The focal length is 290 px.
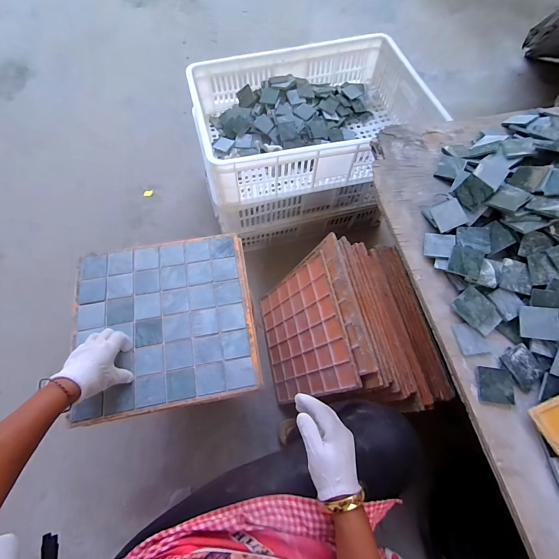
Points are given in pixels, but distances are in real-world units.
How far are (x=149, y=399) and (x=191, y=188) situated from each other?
0.860 metres

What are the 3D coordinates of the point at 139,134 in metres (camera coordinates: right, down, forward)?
(-0.586, -0.609, 1.234)

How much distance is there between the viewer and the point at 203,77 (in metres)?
0.844

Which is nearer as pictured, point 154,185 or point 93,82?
point 154,185

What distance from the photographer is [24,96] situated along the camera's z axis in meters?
1.208

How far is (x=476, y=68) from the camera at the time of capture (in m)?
1.501

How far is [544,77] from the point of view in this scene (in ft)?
4.747

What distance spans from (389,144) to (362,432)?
0.541 meters

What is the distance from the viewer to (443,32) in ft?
5.062

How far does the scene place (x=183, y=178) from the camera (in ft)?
3.812

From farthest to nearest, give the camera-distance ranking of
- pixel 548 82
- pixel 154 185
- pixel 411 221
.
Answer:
pixel 548 82, pixel 154 185, pixel 411 221

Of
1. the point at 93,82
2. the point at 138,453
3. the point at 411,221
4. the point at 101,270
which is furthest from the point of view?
the point at 93,82

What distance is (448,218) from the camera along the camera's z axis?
1.645 feet

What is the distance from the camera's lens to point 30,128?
1175 mm

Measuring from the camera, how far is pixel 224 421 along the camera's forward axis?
806 millimetres

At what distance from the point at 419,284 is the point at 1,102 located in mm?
1659

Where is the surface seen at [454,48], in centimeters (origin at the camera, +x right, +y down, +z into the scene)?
(89.8, -118.0, 150.8)

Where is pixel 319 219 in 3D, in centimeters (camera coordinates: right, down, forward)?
(13.2, -19.8, 97.0)

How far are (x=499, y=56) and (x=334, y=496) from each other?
2027 mm

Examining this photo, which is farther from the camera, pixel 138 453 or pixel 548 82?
pixel 548 82

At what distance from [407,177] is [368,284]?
0.752ft

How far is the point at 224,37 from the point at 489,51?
1.332m
